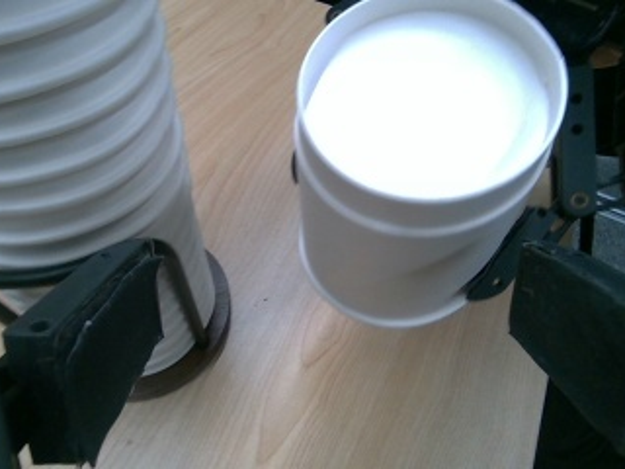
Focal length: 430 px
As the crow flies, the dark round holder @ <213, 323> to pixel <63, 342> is 19.1 cm.
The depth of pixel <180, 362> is 23.3 cm.
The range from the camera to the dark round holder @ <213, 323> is 24.8 cm.
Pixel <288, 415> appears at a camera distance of 23.2 cm.
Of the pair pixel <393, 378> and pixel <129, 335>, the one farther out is pixel <393, 378>.
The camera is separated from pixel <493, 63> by 10.8 cm.
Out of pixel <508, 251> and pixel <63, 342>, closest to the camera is pixel <63, 342>.
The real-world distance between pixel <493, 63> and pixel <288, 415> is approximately 19.8 cm.
